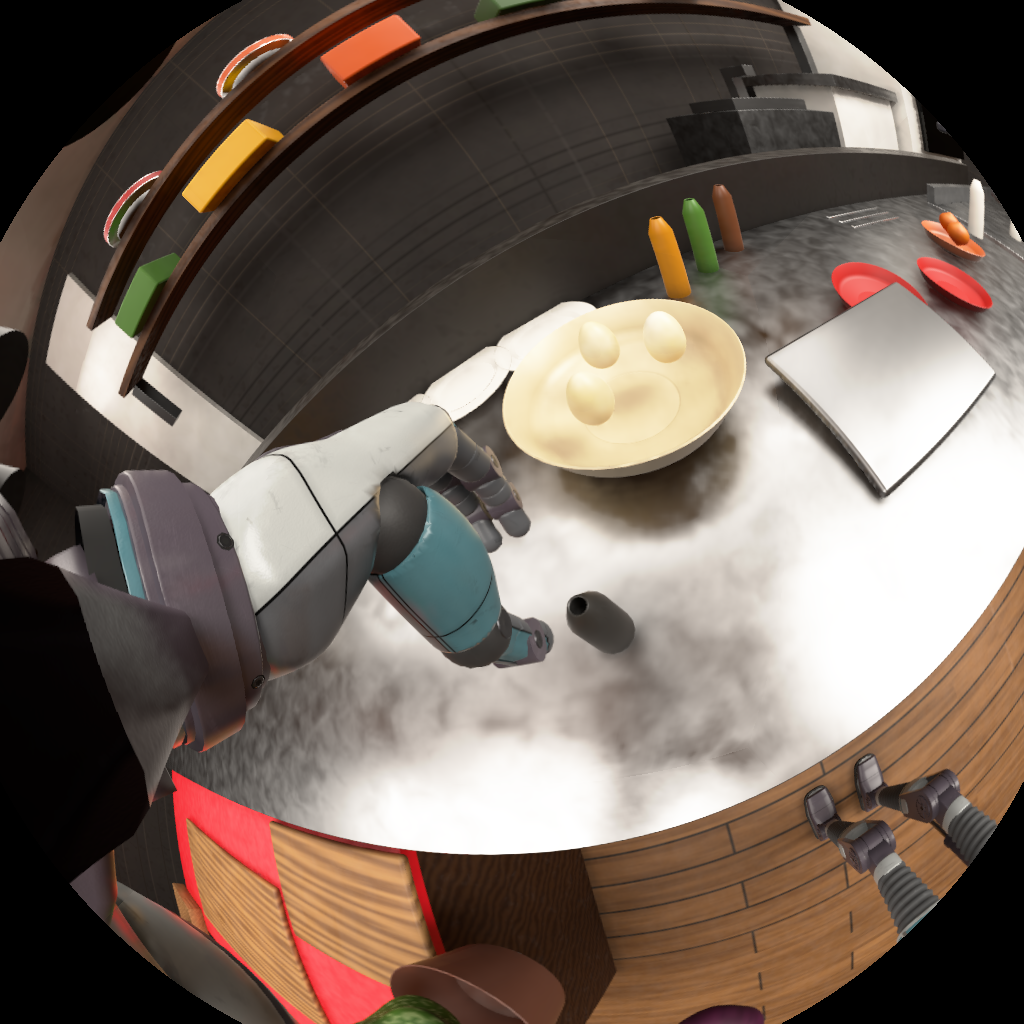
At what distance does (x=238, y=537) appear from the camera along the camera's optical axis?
56 millimetres

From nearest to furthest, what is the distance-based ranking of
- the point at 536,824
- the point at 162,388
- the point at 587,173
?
the point at 536,824 < the point at 587,173 < the point at 162,388

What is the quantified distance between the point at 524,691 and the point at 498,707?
0.041 meters

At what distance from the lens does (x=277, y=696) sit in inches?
24.05

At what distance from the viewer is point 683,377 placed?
0.462 meters

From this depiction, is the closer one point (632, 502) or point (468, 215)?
point (632, 502)

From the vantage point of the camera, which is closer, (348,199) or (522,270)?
(522,270)

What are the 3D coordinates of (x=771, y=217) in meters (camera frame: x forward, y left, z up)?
(0.549, -0.760, 0.863)

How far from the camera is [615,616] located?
11.54 inches

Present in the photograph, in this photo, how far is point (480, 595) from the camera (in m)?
0.111

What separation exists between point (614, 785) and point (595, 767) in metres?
0.030

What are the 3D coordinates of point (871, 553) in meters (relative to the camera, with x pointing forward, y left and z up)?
(0.233, -0.393, -0.045)

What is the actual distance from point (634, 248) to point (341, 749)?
123.0cm

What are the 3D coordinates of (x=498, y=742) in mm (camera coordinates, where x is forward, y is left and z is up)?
(356, 16, -277)

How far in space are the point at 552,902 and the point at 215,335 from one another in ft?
9.279

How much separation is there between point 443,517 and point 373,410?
0.885 meters

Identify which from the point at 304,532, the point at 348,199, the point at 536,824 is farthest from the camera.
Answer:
the point at 348,199

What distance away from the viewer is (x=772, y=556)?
0.997 ft

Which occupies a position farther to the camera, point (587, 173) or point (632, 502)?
point (587, 173)

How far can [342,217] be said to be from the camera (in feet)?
3.480

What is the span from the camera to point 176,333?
111.0cm

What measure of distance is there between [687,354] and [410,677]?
2.150ft

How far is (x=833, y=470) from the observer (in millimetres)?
295
